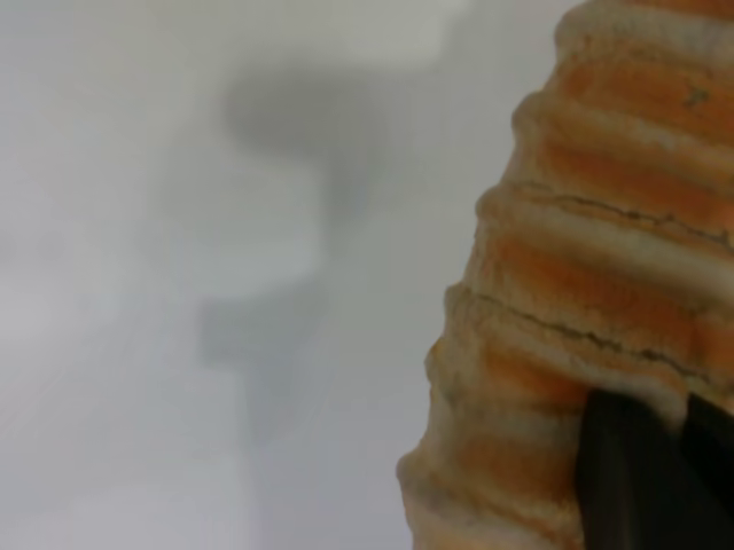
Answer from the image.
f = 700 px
Input: What distance is there between the surface at <96, 156> and the surface at <678, 439>? (Unit: centimetres) Answer in a sentence.
Output: I'd say 19.1 cm.
Input: What distance is there between the surface at <318, 76> and the surface at <131, 261>? (Unit: centimetres) Answer in a sentence.
Output: I'd say 8.6 cm.
Input: What distance is there between the surface at <186, 363> and the surface at <399, 55>? (Unit: centimetres) Answer in a sentence.
Output: I'd say 12.2 cm.
Input: Are the camera and the surface at <678, 439> separated by more than 7 cm? Write 1 for yes and 0 for no.
Output: 1
Input: How far is the surface at <131, 261> from where the picture was taken? (Unit: centimetres) Tell me briefly.
Output: 23.1 cm from the camera.
Input: For this image, determine the depth of the surface at <179, 533>. (Unit: centimetres) Tell me briefly.
Output: Approximately 24.0 cm.
